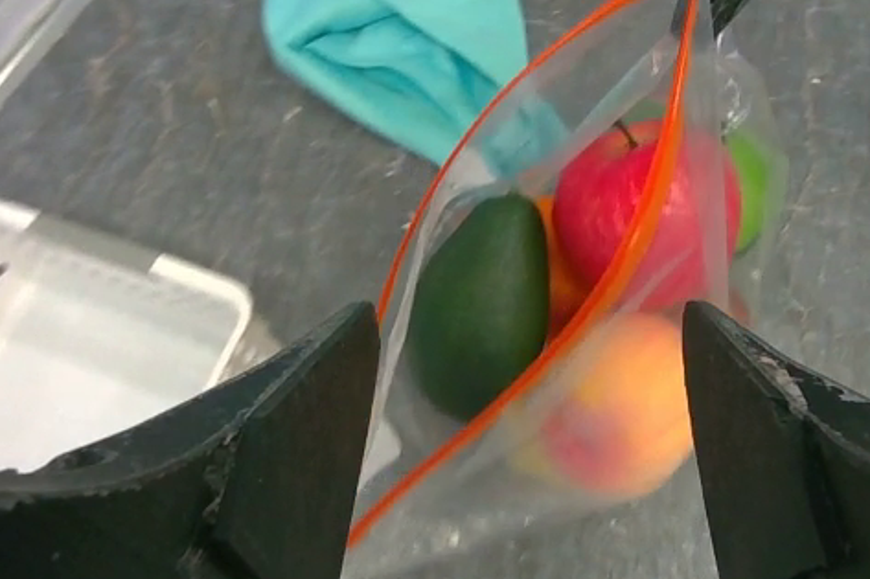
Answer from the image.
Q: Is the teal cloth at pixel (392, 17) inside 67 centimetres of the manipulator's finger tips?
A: yes
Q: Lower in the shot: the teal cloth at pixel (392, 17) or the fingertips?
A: the fingertips
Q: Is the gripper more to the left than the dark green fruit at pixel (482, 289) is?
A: no
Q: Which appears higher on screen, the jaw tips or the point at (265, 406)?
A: the jaw tips
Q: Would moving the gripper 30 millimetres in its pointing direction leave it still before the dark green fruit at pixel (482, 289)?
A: yes
